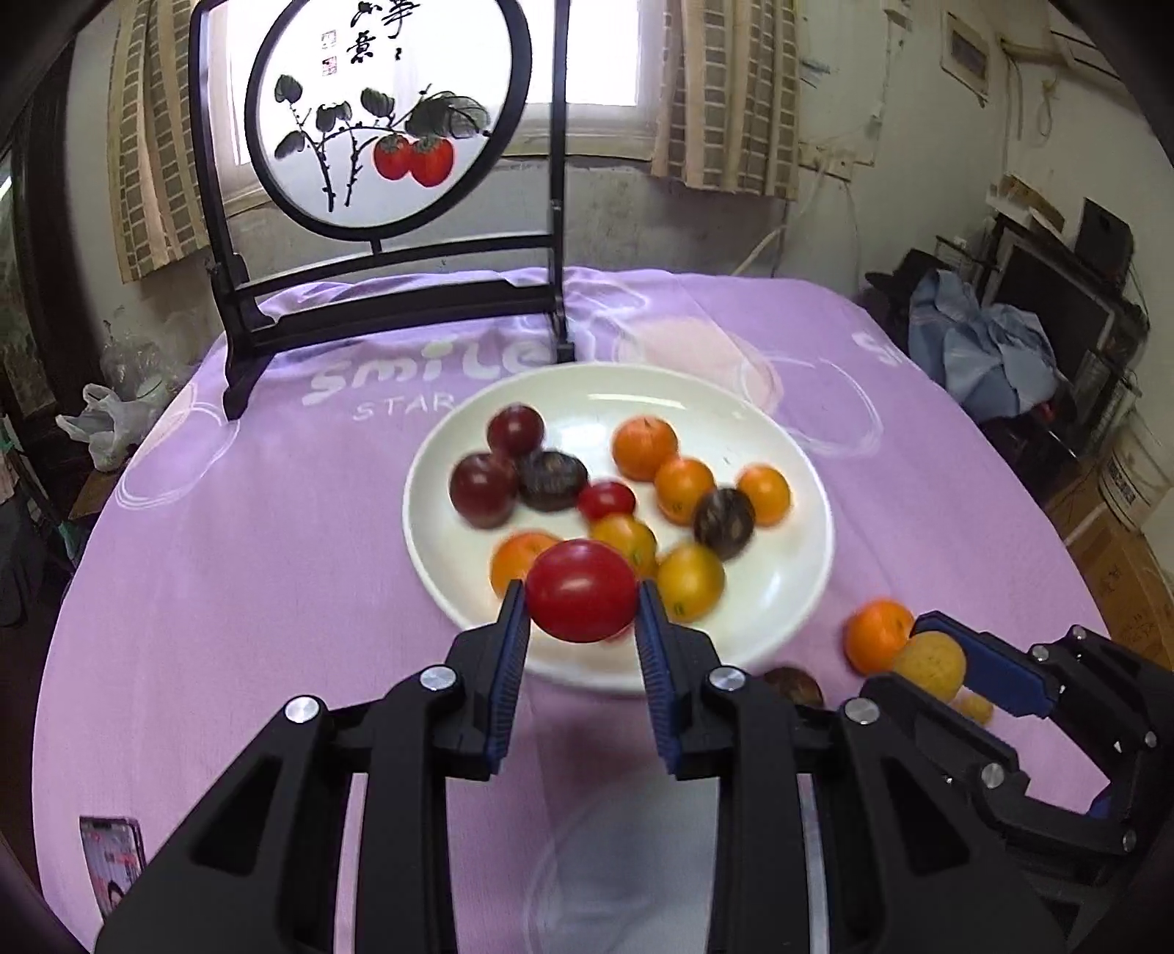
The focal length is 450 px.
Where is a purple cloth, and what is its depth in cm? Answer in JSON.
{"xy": [257, 558], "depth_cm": 24.1}
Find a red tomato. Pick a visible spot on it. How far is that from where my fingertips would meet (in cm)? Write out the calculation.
Where the fingertips would meet: pixel (579, 601), depth ≈ 13.1 cm
Red tomato: pixel (582, 591), depth ≈ 11.1 cm
Ahead = object depth − fingertip depth = 11.1 − 13.1 = -2.0 cm
Right of the fingertips ≈ 0.1 cm
Down from the fingertips ≈ -0.8 cm
Distance = √(ahead² + right² + down²) = √((-2.0)² + 0.1² + (-0.8)²) = 2.2 cm
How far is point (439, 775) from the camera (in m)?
0.06
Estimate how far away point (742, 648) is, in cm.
19.4
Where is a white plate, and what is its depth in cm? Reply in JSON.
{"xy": [793, 617], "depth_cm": 19.5}
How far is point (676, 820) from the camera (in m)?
0.16
